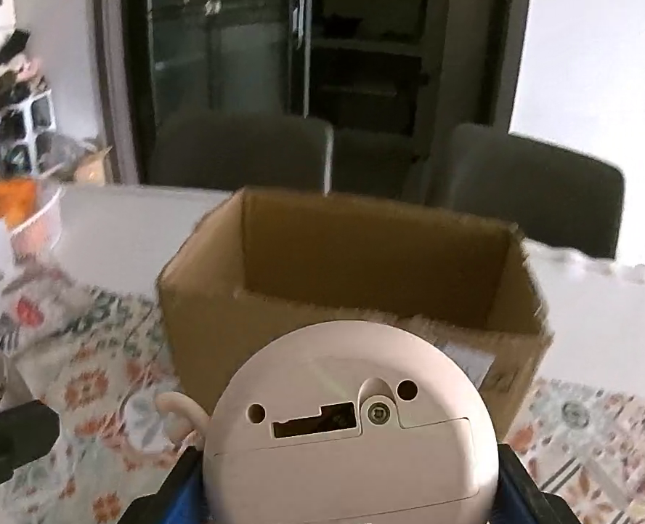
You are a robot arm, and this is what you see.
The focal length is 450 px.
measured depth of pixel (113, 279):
21.1 inches
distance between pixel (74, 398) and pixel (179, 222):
13.9 inches
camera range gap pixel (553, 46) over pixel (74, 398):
30.0 inches
